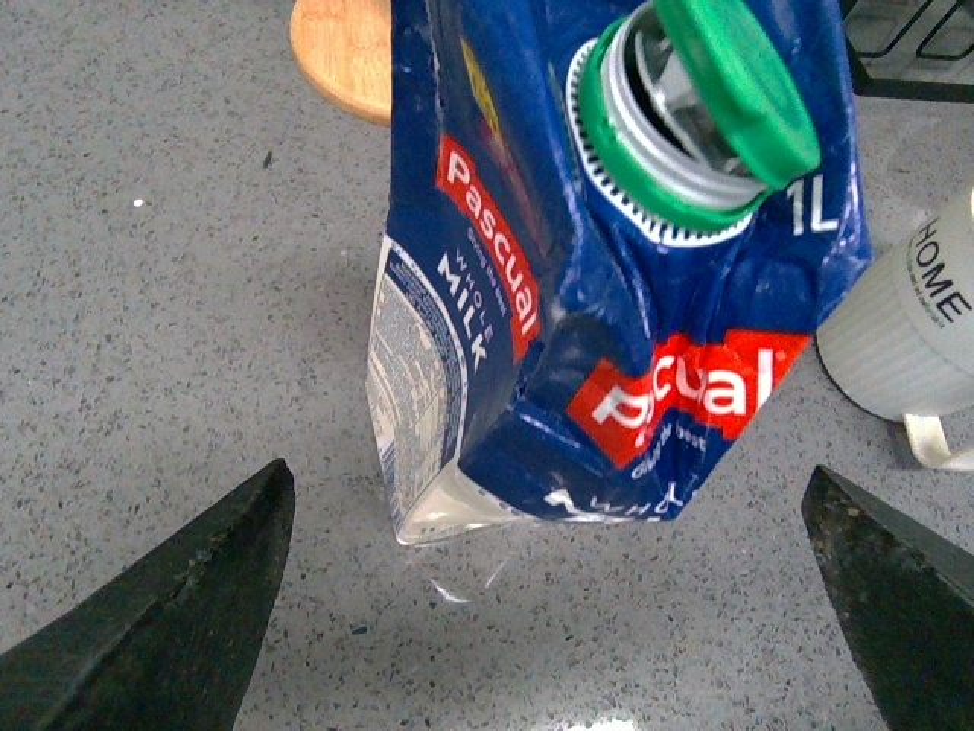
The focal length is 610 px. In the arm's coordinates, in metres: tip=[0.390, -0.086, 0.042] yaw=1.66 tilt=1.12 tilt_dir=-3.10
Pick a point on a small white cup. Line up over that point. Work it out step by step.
Small white cup: pixel (898, 343)
Where the gripper would land: (547, 485)
Offset right in the picture ≈ 0.177 m
Offset up in the picture ≈ 0.117 m
Picture right, in the arm's axes = (cos(yaw), sin(yaw)) = (cos(1.66), sin(1.66)) = (-0.089, 0.996)
Picture up, in the arm's axes = (-sin(yaw), cos(yaw)) = (-0.996, -0.089)
Move = offset right × picture right + offset up × picture up = 0.177 × (-0.089, 0.996) + 0.117 × (-0.996, -0.089) = (-0.132, 0.166) m
Goal = tip + move = (0.390, -0.086) + (-0.132, 0.166) = (0.258, 0.080) m
Distance to move = √((-0.132)² + 0.166²) = 0.212 m
Lined up before the move (within 0.02 m)? 0.212 ≥ 0.02, so no
